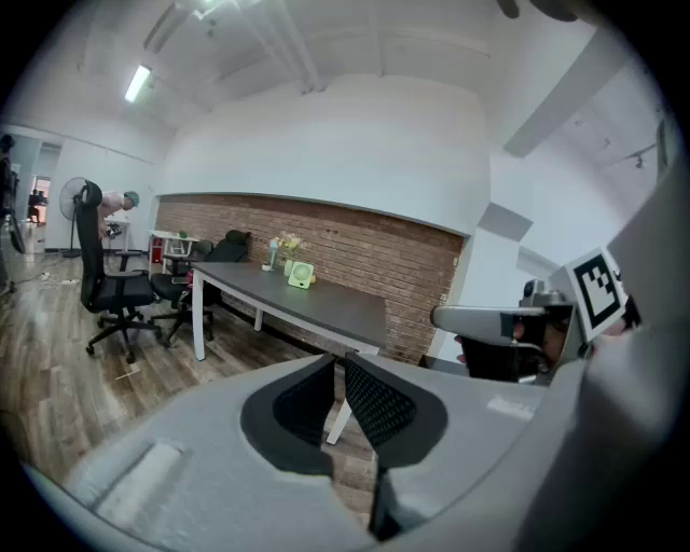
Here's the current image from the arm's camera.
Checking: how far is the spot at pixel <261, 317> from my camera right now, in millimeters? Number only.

1616

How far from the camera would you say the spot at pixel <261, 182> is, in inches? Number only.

57.4

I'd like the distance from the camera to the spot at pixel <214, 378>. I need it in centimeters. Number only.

84.4

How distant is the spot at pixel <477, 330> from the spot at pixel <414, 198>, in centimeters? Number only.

127.4

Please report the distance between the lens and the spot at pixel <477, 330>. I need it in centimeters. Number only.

10.4

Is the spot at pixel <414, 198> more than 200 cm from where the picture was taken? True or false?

false

